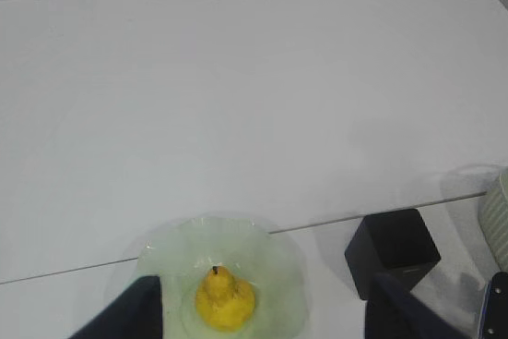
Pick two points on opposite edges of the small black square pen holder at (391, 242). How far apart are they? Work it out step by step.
Actual size ≈ 11.8 cm
Edges: (349, 266), (431, 237)
Size in pixels = sqrt((431 - 349)^2 + (266 - 237)^2) = 87 px
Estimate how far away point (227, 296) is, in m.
0.53
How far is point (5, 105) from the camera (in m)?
0.75
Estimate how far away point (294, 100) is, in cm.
81.0
